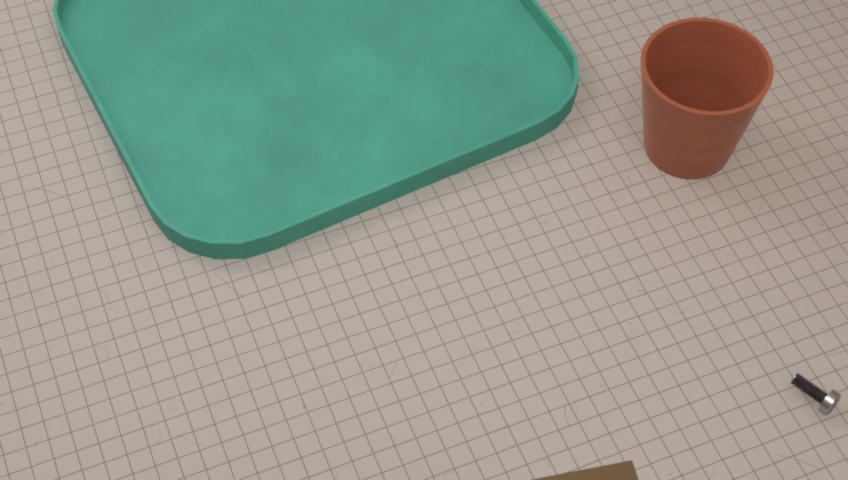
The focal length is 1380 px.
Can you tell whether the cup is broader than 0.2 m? No.
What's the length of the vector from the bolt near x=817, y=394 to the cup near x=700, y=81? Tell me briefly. From the bolt near x=817, y=394 to the cup near x=700, y=81 it is 0.226 m.
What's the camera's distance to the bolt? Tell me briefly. In camera coordinates, the bolt has a depth of 0.790 m.
